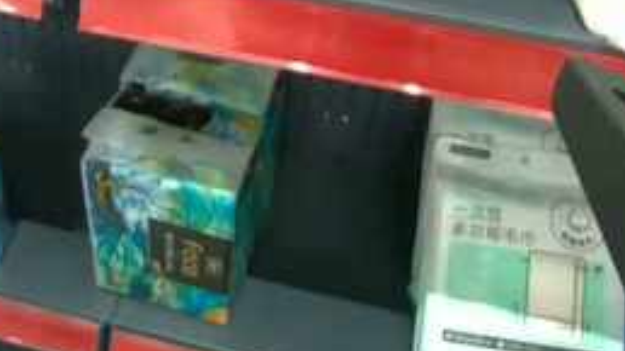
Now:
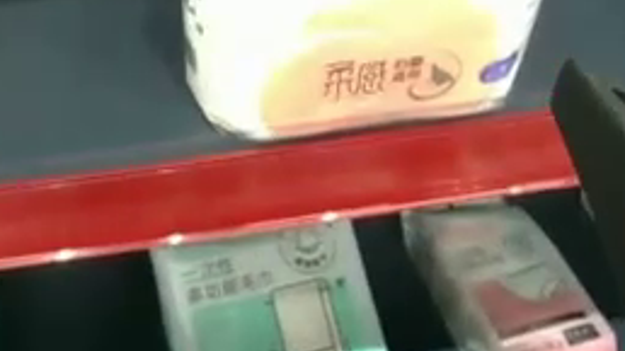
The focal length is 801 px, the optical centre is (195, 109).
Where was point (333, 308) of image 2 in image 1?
[584, 289]
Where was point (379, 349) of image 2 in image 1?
[616, 342]
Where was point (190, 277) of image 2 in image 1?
[459, 212]
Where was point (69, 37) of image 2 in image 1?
out of view
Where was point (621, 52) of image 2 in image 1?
out of view
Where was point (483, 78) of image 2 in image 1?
out of view
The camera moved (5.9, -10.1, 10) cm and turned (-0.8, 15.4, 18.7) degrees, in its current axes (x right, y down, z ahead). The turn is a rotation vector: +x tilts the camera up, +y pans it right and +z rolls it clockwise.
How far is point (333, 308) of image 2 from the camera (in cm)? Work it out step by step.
In image 1: (584, 289)
Lens distortion: small
With the camera's turn undone = (584, 289) rotated by (0.8, -15.4, -18.7) degrees = (377, 173)
Parallax in y = 173 - 308 = -135 px
Pixels from centre = 173 - 109 = 64 px
Depth = (focal length · move down - pixels from centre · move ahead) / parallax = (801 · (-10.1) - 64 · 10) / (-135) = (-8090.1 - 640) / (-135) = -8730.1 / (-135) = 64.7 cm
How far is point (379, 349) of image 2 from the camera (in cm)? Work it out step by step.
In image 1: (616, 342)
Lens distortion: small
With the camera's turn undone = (616, 342) rotated by (0.8, -15.4, -18.7) degrees = (416, 208)
Parallax in y = 208 - 349 = -141 px
Pixels from centre = 208 - 109 = 99 px
Depth = (focal length · move down - pixels from centre · move ahead) / parallax = (801 · (-10.1) - 99 · 10) / (-141) = (-8090.1 - 990) / (-141) = -9080.1 / (-141) = 64.4 cm
